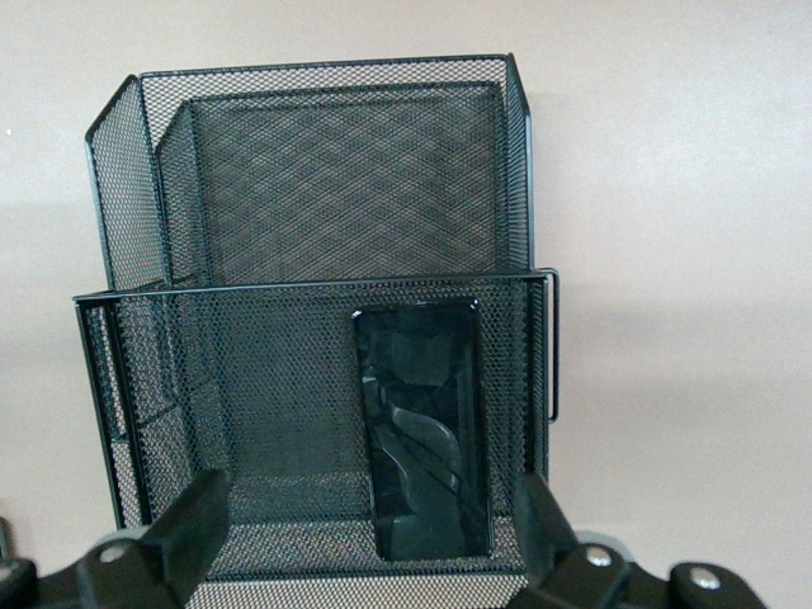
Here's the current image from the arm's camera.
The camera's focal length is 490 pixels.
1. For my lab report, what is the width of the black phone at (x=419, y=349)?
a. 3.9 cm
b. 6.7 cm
b
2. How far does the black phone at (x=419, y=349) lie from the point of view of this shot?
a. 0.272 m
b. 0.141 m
a
